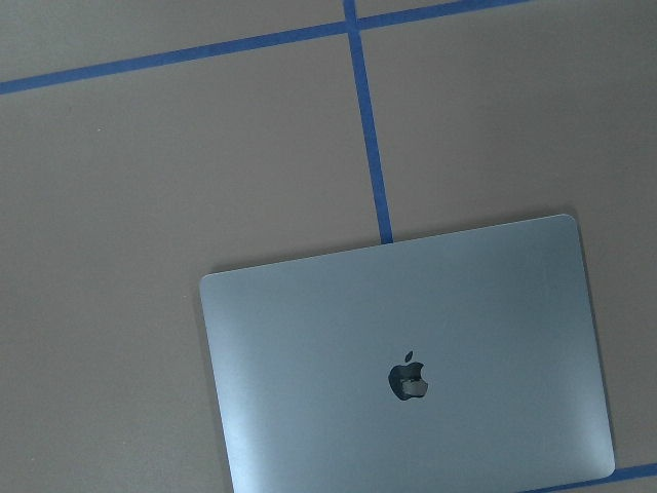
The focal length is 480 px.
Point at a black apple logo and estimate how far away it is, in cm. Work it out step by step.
Pixel: (409, 376)
Edge pixels: (397, 366), (422, 396)
Span in the image = √((422 − 397)² + (396 − 366)²) = 39 px
Physical span ≈ 3.2 cm
Distance = focal length × physical span ÷ span in the image = 480 × 3.2 ÷ 39 = 39.4 cm
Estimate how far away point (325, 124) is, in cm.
39.5
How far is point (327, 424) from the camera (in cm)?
39.2
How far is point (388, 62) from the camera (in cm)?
39.3
